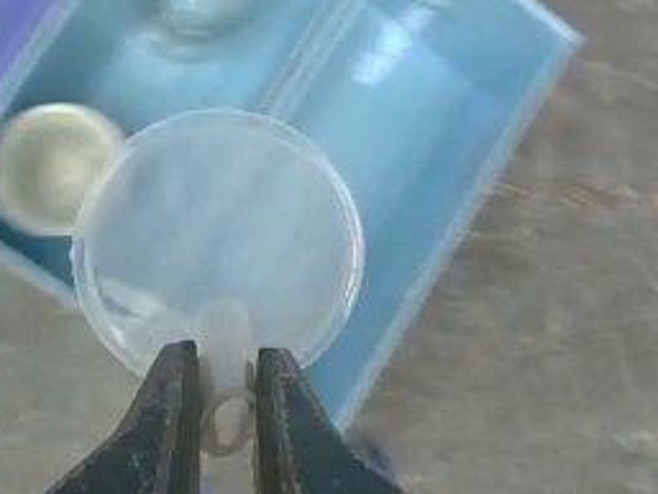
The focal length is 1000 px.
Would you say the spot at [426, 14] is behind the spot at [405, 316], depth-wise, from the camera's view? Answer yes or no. Yes.
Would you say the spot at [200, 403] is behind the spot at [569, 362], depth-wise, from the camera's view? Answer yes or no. No.
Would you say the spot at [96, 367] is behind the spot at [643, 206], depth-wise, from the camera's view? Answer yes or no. No.
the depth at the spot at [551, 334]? 0.426 metres.
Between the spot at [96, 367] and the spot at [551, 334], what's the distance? 0.188 metres.
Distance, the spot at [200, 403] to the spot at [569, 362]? 0.326 metres.
